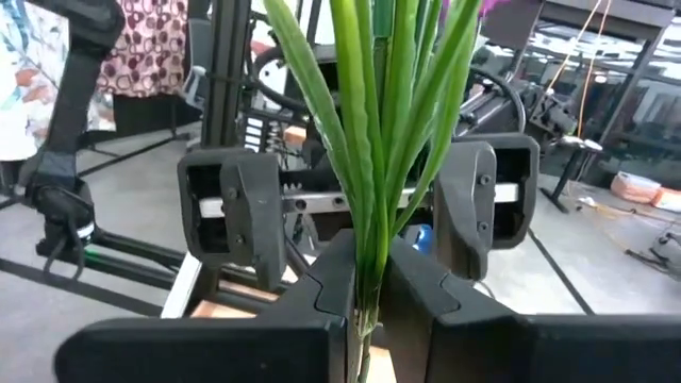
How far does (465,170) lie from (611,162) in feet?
19.080

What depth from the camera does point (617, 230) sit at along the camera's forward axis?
3709mm

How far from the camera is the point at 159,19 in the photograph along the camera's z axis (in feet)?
10.359

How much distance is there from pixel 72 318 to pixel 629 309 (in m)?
3.245

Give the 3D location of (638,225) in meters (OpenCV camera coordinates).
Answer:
(3.525, 0.428, 4.002)

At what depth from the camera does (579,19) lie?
13.826ft

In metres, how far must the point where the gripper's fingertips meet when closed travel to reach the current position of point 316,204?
0.079

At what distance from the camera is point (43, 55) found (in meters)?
2.254

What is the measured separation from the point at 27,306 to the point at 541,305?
2.700 m

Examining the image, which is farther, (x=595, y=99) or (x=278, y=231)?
(x=595, y=99)

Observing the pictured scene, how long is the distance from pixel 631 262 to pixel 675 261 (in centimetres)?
46.6

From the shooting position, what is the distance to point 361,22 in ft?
0.244

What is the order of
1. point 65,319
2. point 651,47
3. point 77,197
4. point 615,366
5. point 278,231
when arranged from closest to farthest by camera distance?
point 615,366
point 278,231
point 77,197
point 65,319
point 651,47

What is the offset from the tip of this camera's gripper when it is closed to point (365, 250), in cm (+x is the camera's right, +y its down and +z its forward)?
(-0.3, -0.2, -1.7)

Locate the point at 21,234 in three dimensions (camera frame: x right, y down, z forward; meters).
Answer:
(-1.661, 0.241, 1.789)

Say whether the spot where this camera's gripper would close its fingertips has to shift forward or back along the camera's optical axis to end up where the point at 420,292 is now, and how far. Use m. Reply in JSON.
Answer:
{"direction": "back", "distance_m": 0.041}

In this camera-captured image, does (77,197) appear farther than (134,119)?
No

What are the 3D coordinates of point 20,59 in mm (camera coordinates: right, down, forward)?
(-2001, -815, 2151)

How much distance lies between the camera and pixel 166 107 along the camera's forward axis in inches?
139.66

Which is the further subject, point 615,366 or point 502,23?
point 502,23

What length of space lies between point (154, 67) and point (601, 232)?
4.790 metres

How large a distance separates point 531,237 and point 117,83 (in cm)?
391.5

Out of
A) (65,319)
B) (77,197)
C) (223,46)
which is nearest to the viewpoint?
(223,46)

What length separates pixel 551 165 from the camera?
4.415m

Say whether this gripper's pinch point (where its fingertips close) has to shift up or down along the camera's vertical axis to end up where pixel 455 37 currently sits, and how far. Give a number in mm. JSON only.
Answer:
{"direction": "up", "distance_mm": 53}

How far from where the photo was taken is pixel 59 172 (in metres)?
0.498

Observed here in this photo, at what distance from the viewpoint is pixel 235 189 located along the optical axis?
166 millimetres
